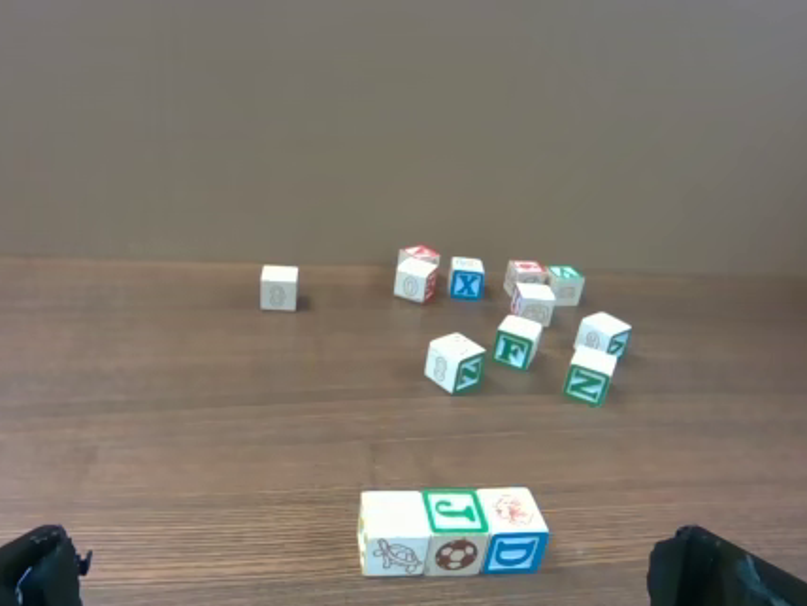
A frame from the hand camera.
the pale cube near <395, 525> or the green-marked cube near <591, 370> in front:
the pale cube
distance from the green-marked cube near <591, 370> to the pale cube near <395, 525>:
221mm
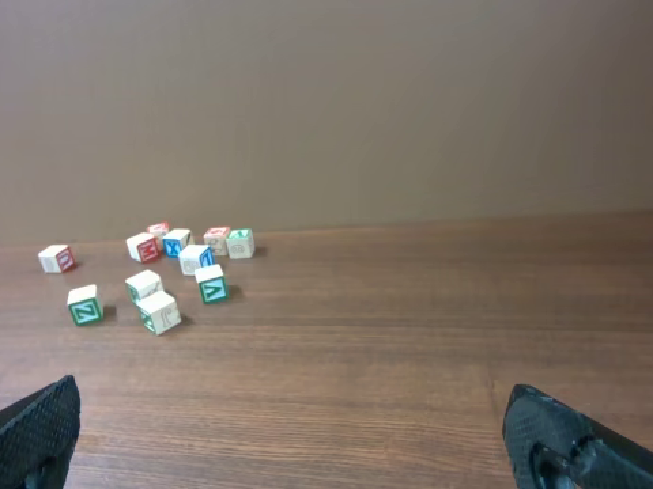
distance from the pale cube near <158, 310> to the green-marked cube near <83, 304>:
100mm
